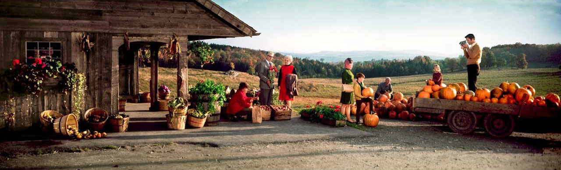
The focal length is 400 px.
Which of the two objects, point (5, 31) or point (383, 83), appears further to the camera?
point (383, 83)

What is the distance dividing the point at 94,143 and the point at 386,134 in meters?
7.09

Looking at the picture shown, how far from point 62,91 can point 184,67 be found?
311cm

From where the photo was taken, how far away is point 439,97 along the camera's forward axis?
1105cm

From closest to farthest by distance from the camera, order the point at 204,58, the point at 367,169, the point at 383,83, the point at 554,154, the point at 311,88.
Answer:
the point at 367,169, the point at 554,154, the point at 204,58, the point at 383,83, the point at 311,88

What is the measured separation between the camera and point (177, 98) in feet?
35.1

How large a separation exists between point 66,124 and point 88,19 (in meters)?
2.79

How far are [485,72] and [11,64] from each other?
123ft

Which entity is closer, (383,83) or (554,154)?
(554,154)

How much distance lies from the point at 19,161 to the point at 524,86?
38.7ft

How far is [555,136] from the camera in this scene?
10688mm

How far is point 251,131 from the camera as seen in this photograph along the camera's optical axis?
1065 centimetres

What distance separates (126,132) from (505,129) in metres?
9.53

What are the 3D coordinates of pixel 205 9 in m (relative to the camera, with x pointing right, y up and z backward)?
(-2.11, 2.14, -11.42)

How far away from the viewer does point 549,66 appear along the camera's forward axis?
37.5m

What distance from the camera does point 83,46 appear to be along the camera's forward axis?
10.1 metres

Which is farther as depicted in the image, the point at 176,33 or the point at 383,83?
the point at 383,83

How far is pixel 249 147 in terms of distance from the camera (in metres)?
8.80

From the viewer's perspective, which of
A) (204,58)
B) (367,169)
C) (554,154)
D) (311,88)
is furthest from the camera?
(311,88)

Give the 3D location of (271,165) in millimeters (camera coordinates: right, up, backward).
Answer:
(-161, -1440, -7238)

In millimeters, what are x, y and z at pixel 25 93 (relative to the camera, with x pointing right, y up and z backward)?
(-6259, -220, -9914)

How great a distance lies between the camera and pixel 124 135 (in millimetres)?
9734

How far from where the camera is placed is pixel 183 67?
37.4 feet
